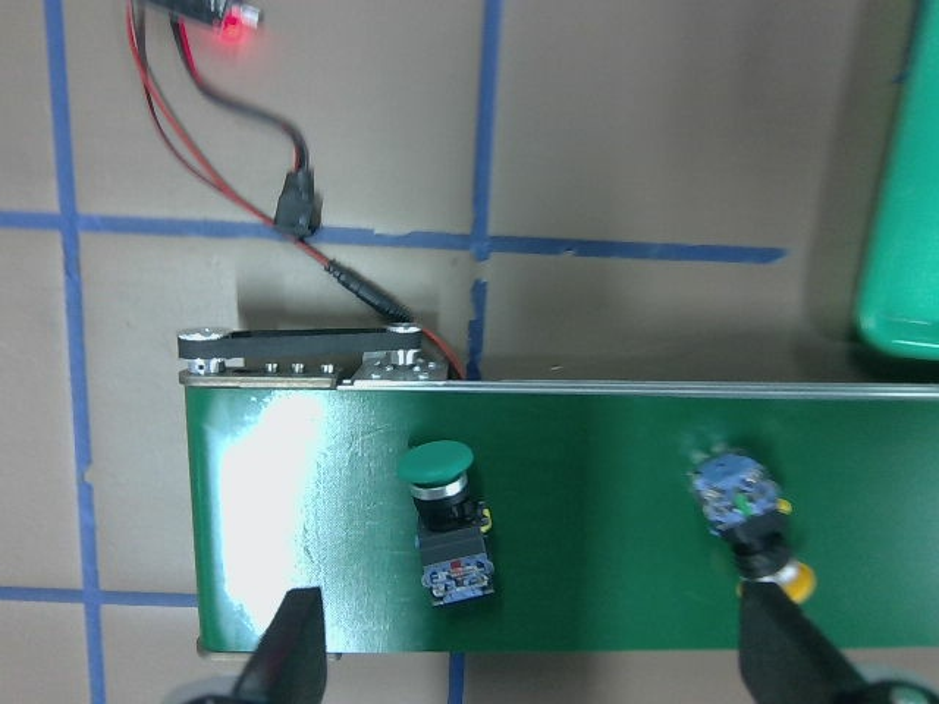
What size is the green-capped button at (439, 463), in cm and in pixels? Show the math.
True size ≈ 3.7 cm
Edge pixels: (399, 463), (470, 463)
Size in pixels = 470 - 399 = 71 px
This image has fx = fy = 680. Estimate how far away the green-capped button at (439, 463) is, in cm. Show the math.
Distance from the camera = focal length · true size / size in pixels = 680 · 3.7 / 71 = 35.4 cm
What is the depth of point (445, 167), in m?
0.396
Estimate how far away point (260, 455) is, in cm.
35.1
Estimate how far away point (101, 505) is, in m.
0.431
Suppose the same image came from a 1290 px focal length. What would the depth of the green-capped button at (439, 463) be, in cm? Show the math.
Distance from the camera = focal length · true size / size in pixels = 1290 · 3.7 / 71 = 67.2 cm
